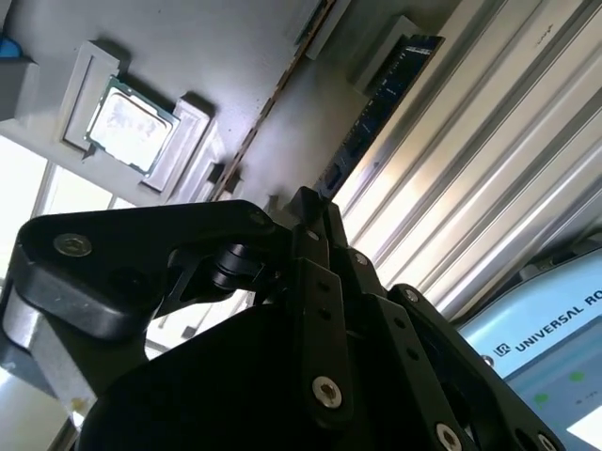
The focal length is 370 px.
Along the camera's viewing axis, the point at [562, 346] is 23.7 centimetres out.
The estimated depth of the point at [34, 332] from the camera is 6.8 centimetres.
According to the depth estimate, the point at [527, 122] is 20.3 centimetres from the camera.
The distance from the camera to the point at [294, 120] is 19.4 centimetres.
